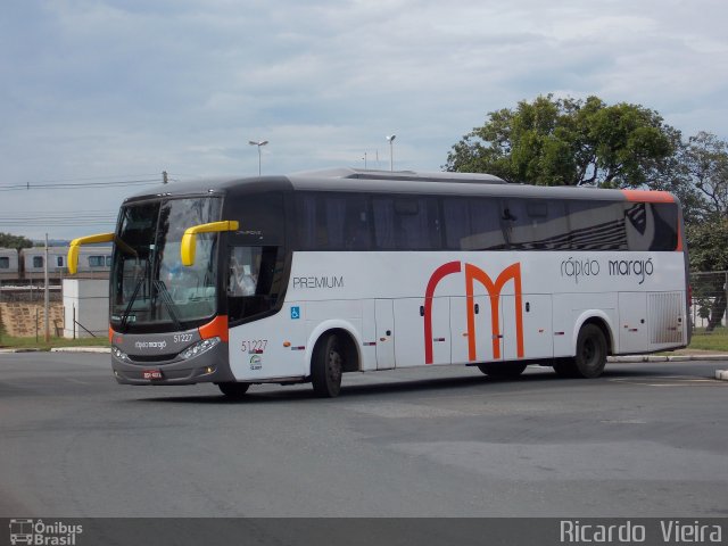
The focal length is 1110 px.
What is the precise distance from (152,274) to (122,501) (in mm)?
8652

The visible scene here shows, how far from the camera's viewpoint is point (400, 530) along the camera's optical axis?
809 cm

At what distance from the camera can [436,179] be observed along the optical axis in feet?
69.2

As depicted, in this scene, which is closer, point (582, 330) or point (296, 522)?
point (296, 522)

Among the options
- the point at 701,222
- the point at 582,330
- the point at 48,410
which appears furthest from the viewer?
the point at 701,222

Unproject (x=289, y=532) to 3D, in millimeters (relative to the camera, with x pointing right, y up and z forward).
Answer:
(-536, -1870, 8023)

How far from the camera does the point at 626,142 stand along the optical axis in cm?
4684

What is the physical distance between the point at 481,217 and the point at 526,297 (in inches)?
74.9

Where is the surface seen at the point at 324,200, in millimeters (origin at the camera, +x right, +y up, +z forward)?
(-661, 1216, 18766)

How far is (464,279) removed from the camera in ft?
68.1

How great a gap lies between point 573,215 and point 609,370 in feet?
16.6

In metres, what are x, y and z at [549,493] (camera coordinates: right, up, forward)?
(1.61, -1.90, 9.62)

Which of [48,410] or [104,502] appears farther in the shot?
[48,410]

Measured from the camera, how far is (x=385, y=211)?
770 inches

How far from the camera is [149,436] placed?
13453 millimetres

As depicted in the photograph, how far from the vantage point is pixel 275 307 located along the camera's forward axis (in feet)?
58.9

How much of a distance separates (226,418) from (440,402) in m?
3.89

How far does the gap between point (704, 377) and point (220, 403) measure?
1040 centimetres

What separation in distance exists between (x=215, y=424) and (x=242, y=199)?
14.3ft

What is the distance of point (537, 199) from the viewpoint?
22.2 meters

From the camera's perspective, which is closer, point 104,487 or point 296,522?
point 296,522

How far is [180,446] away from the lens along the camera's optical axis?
12516 millimetres

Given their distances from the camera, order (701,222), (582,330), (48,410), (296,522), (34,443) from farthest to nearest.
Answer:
(701,222), (582,330), (48,410), (34,443), (296,522)
